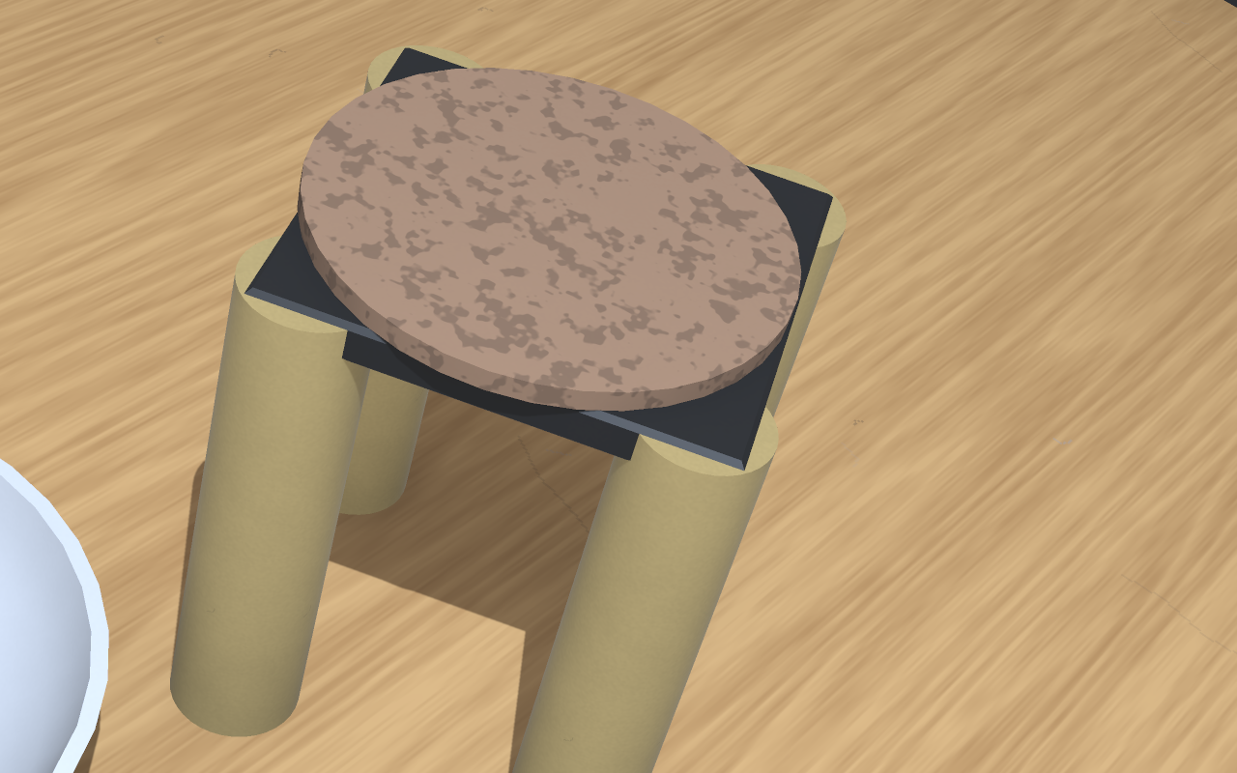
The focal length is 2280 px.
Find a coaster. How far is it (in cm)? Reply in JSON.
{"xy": [548, 239], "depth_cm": 38.3}
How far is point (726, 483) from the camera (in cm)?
35.8
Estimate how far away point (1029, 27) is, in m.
0.69
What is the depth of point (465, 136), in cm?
39.9
